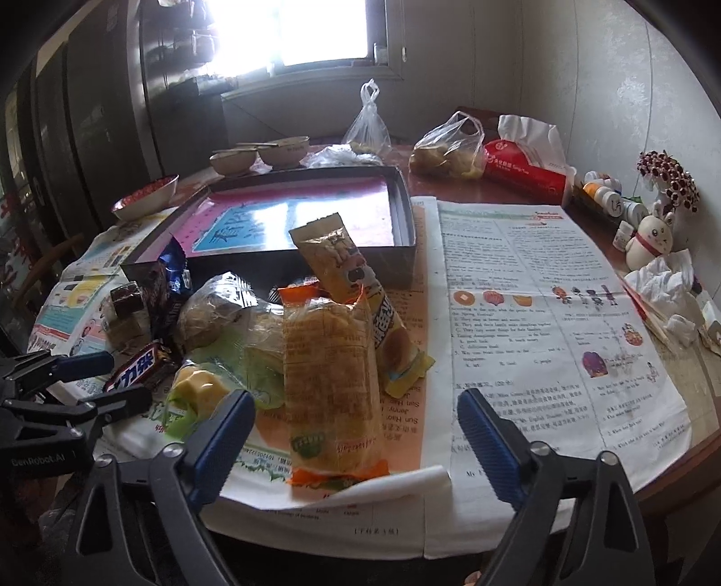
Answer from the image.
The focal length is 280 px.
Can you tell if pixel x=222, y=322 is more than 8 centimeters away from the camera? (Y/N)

Y

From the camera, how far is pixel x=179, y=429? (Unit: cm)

About 12.2 centimeters from the camera.

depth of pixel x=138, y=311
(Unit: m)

Looks like 0.189 meters.

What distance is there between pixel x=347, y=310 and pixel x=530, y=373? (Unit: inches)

Roughly 5.3 inches in a straight line.

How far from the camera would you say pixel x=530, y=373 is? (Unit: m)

Around 0.162 meters.

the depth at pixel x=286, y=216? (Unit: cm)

It's roughly 30.9 centimeters from the lens.

